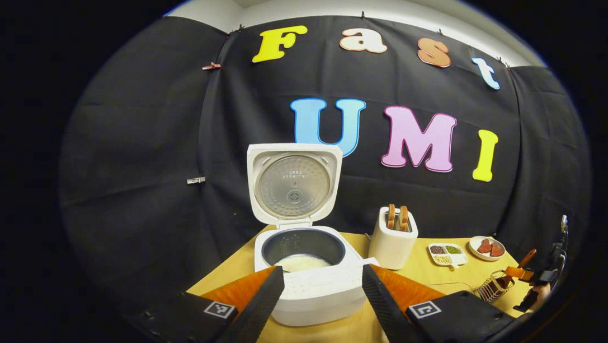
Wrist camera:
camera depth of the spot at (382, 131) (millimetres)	676
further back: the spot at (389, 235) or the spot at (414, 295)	spot at (389, 235)
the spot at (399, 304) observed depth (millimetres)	61
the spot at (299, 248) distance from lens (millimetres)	478
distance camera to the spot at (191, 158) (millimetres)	788
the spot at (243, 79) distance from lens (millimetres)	779
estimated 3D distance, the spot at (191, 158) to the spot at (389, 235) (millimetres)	942
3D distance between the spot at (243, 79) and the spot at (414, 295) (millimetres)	1030
